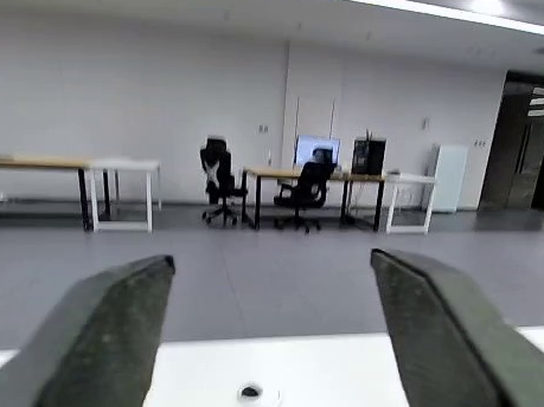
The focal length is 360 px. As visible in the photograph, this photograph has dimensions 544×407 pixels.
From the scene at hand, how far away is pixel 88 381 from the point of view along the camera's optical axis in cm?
5.7

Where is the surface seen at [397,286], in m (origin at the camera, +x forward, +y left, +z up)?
(0.084, -0.029, -0.020)

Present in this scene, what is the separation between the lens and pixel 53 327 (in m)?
0.06

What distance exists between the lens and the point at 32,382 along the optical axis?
0.05 meters

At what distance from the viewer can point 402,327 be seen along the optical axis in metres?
0.08

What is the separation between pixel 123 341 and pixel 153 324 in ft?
0.05

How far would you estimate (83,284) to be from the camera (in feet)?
0.22

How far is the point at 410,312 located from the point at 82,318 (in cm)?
6.6

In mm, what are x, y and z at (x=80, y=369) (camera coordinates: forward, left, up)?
(55, 32, -28)

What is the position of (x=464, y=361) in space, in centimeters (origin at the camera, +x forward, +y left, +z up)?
(5.9, -3.2, -2.6)

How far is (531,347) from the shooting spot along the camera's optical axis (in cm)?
5.7

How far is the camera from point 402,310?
0.264 ft

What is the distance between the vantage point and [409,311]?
77mm

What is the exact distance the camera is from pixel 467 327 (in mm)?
61
